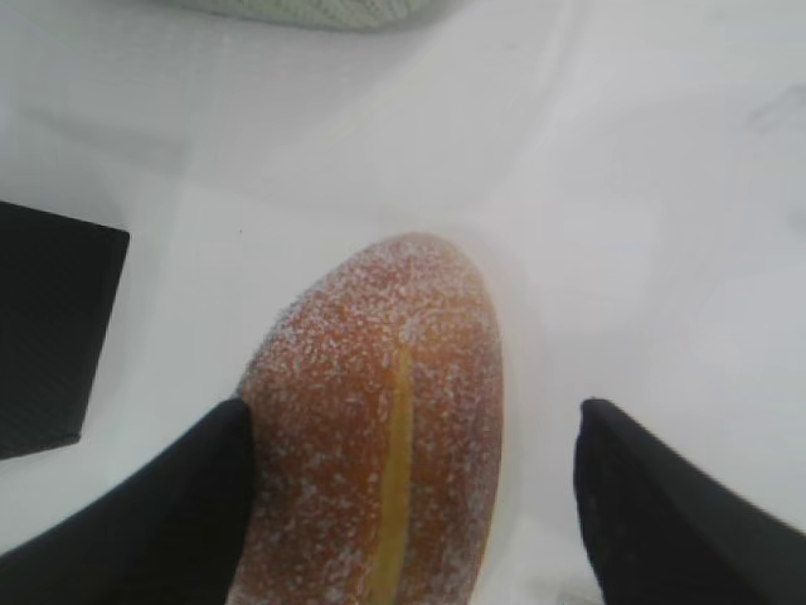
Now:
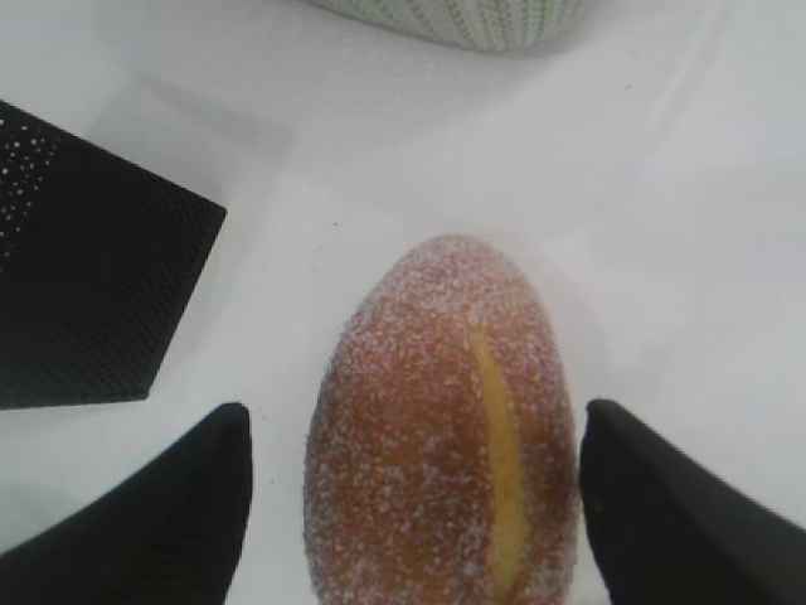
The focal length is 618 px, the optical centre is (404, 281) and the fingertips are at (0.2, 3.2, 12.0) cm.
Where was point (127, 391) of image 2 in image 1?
[54, 437]
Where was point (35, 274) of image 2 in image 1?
out of view
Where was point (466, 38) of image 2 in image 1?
[336, 20]
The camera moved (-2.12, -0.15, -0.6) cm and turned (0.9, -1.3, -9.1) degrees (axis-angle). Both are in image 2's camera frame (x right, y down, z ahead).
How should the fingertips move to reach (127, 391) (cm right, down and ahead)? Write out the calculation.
Match in image 1: (54, 437)
Lens distortion: small
Corrected for the turn = (54, 437) rotated by (-0.9, 1.3, 9.1) degrees = (50, 389)
Shift in x = 50 - 127 = -77 px
Pixels from centre = 50 - 404 = -354 px
Depth = (focal length * move right - pixels from centre * move ahead) / shift = (618 * (-2.12) - (-354) * (-0.6)) / (-77) = (-1310.16 - 212.4) / (-77) = -1522.56 / (-77) = 19.8 cm
Right of the camera = (x - centre x) * depth / focal length = (127 - 404) * 19.8 / 618 = -8.9 cm
Down from the camera = (y - centre y) * depth / focal length = (391 - 281) * 19.8 / 618 = 3.5 cm
Offset = (right, down, depth) - fingertips = (-8.9, 3.5, 19.8) - (0.2, 3.2, 12.0) = (-9.1, 0.3, 7.8) cm
Between the fingers? no
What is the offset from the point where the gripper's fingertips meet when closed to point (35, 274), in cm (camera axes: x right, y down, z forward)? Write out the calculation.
Match in image 1: out of view, so can't triangulate
Estimated depth: about 15.1 cm
Right of the camera = (x - centre x) * depth / focal length = (35 - 404) * 15.1 / 618 = -9.0 cm
Down from the camera = (y - centre y) * depth / focal length = (274 - 281) * 15.1 / 618 = -0.2 cm
Offset = (right, down, depth) - fingertips = (-9.0, -0.2, 15.1) - (0.2, 3.2, 12.0) = (-9.2, -3.4, 3.1) cm
Between the fingers? no
